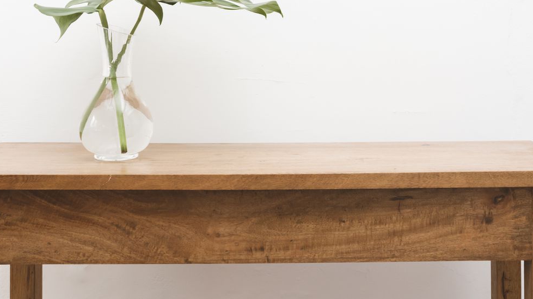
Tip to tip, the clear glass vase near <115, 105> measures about 0.8 feet.
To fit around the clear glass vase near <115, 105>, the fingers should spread 0.4 feet.
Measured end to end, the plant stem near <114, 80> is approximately 0.8 feet.
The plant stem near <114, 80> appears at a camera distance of 4.5 feet.
